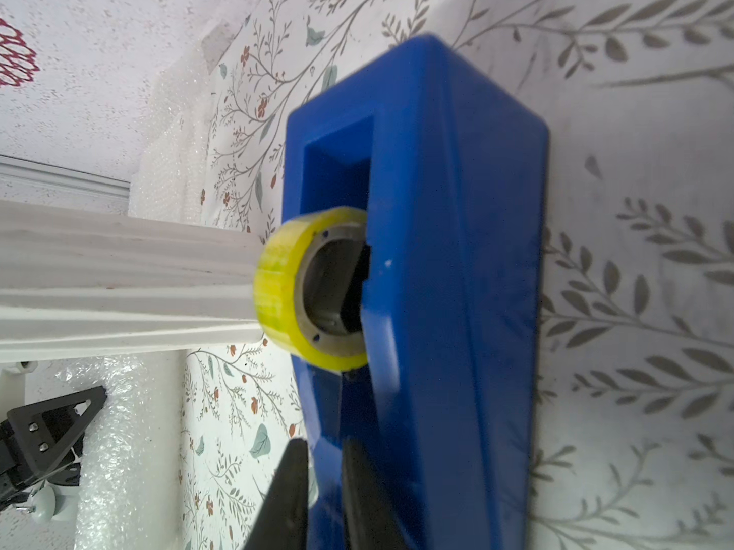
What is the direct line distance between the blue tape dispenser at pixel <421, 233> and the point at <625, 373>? The distance from the blue tape dispenser at pixel <421, 233> to the point at <625, 373> is 7.3 cm.
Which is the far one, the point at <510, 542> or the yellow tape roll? Comparing the yellow tape roll and the point at <510, 542>, the more distant object is the point at <510, 542>.
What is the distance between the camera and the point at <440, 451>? Measured from the camera, the point at <440, 451> is 8.5 cm away.
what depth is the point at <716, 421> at The camera is separated from the point at <716, 421> by 9.2 cm.
